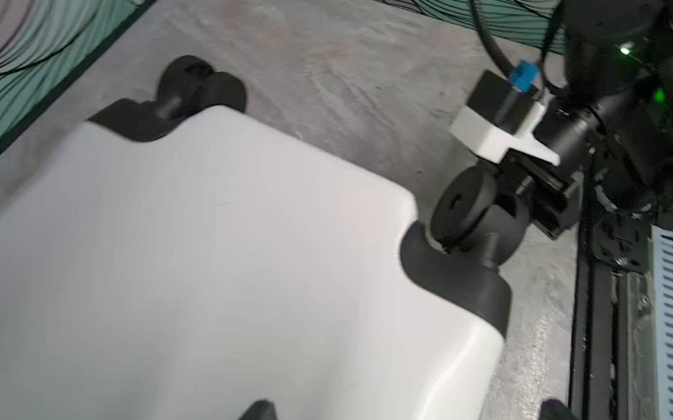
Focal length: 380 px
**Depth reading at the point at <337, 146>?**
51 cm.

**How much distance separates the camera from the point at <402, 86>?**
55 cm.

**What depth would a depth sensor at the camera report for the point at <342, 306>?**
20 cm.

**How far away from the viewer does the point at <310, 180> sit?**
24 cm.

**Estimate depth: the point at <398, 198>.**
23 cm.

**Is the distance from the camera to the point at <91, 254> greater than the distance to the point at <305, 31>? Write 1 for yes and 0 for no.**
0

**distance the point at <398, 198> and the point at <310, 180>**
5 cm.

